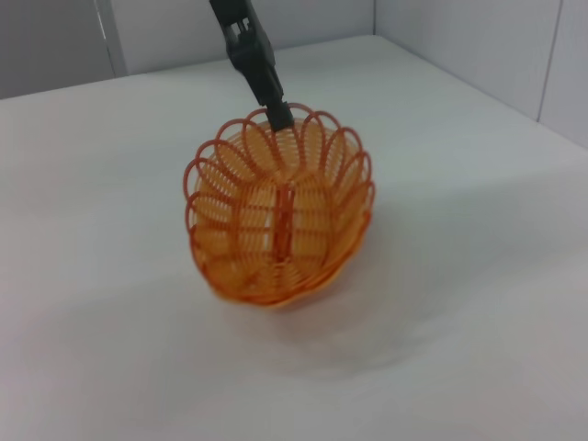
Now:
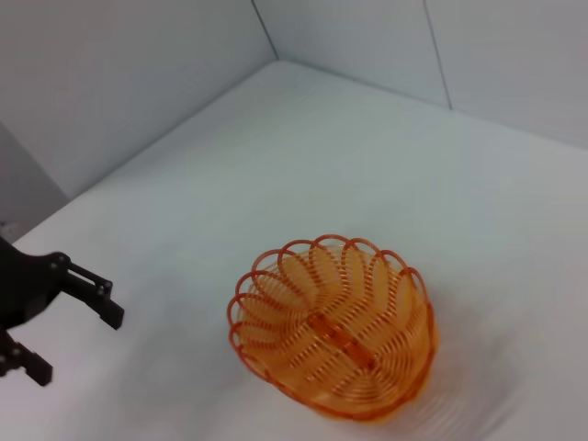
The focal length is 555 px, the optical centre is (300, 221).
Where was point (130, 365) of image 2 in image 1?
[147, 216]
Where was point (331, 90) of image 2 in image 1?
[419, 74]
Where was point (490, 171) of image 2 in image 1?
[562, 181]
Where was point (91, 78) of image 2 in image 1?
out of view
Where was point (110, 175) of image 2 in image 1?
[177, 70]
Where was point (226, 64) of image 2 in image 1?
[325, 19]
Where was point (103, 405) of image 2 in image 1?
[108, 239]
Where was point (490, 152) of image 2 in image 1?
[566, 167]
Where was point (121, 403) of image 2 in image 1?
[128, 243]
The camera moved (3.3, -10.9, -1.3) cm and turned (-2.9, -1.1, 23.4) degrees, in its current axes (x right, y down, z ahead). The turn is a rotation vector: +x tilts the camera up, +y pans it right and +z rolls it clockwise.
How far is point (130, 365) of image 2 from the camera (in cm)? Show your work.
In image 1: (147, 216)
Lens distortion: small
With the camera's turn undone = (147, 216) rotated by (2.9, 1.1, -23.4) degrees = (163, 247)
Shift in y = 247 - 365 = -118 px
Pixels from centre = 247 - 221 = 26 px
Depth = (focal length · move down - pixels from centre · move ahead) / shift = (555 · (-10.9) - 26 · (-1.3)) / (-118) = (-6049.5 - (-33.8)) / (-118) = -6015.7 / (-118) = 51.0 cm
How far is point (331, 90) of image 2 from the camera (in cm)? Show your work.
In image 1: (419, 74)
Lens distortion: small
With the camera's turn undone = (419, 74) rotated by (2.9, 1.1, -23.4) degrees = (357, 5)
Shift in y = 5 - 90 = -85 px
Pixels from centre = 5 - 221 = -216 px
Depth = (focal length · move down - pixels from centre · move ahead) / shift = (555 · (-10.9) - (-216) · (-1.3)) / (-85) = (-6049.5 - 280.8) / (-85) = -6330.3 / (-85) = 74.5 cm
